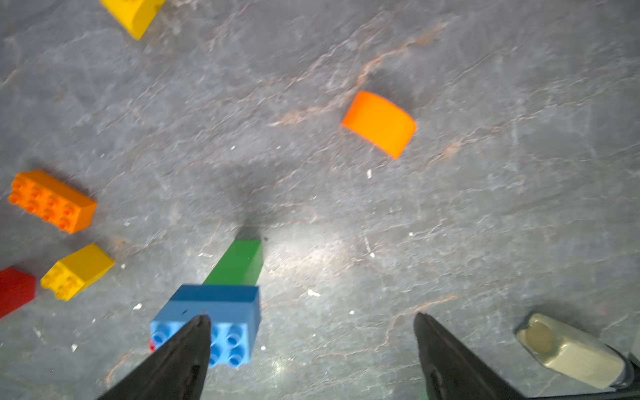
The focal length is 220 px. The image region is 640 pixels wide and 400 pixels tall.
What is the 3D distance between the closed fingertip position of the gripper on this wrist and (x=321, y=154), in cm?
16.5

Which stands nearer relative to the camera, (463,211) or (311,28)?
(311,28)

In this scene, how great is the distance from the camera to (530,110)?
21.9 cm

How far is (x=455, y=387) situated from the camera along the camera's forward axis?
71 mm

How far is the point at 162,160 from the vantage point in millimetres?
233

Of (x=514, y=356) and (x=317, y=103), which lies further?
(x=514, y=356)

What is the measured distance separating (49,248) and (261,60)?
316 millimetres

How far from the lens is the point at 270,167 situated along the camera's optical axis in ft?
0.77

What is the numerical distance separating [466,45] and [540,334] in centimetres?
31.3

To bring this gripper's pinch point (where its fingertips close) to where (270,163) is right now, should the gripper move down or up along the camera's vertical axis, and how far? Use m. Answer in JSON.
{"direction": "up", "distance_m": 0.086}

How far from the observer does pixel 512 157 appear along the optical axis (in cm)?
23.1

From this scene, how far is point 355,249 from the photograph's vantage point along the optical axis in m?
0.26

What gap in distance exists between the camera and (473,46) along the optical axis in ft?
0.67

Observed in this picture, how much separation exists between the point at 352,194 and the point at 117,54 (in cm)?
25.7

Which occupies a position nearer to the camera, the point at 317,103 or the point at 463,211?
the point at 317,103

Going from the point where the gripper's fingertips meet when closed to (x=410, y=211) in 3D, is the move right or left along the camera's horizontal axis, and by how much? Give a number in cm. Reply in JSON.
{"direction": "right", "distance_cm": 10.6}

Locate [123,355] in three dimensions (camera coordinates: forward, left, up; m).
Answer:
(0.301, 0.256, -0.195)

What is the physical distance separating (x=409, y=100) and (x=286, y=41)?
12.7cm

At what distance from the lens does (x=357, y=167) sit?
234 mm

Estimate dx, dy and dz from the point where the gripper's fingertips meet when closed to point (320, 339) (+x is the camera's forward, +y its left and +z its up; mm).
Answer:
(198, -8, -120)

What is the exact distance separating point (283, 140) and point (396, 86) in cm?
12.0

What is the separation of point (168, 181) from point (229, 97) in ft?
0.35

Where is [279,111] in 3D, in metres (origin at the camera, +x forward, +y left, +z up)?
(0.220, 0.034, 0.081)

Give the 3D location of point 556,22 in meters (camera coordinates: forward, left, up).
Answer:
(0.200, -0.217, 0.148)

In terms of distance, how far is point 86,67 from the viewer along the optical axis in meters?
0.21
